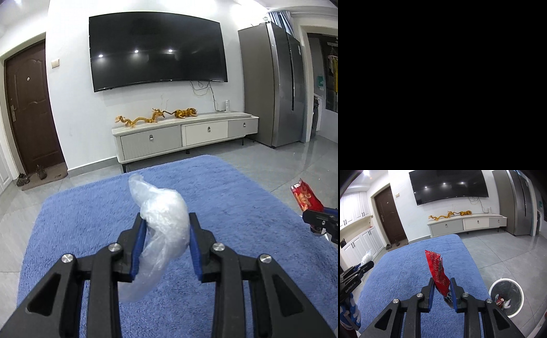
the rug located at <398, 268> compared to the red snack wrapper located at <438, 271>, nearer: the red snack wrapper
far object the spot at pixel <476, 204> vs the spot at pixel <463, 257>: the spot at pixel <476, 204>
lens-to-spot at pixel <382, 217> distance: 170cm
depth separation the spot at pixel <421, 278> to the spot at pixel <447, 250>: 9cm
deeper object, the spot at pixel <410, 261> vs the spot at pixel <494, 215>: the spot at pixel <494, 215>
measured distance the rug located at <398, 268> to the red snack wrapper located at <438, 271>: 29cm
